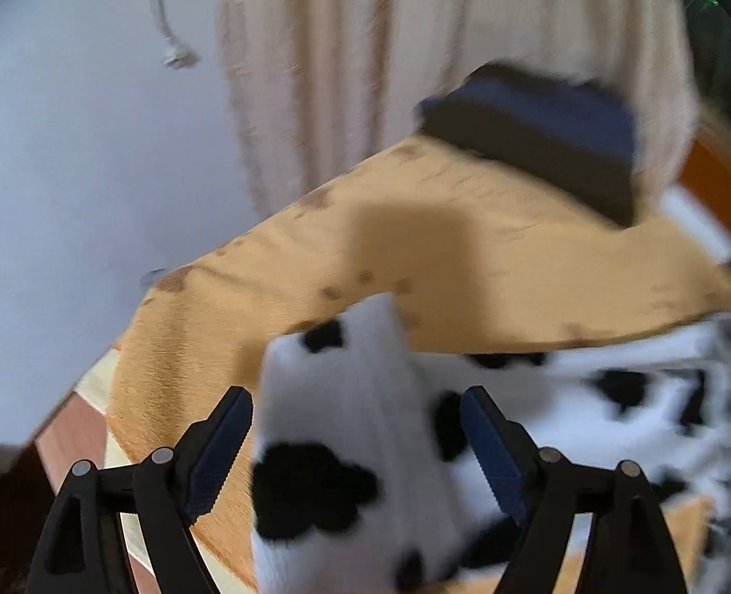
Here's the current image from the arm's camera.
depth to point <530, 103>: 11.8 inches
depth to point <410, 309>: 7.7 inches
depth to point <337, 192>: 10.4 inches
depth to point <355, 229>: 9.3 inches
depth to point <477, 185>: 11.1 inches
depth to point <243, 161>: 31.2 inches
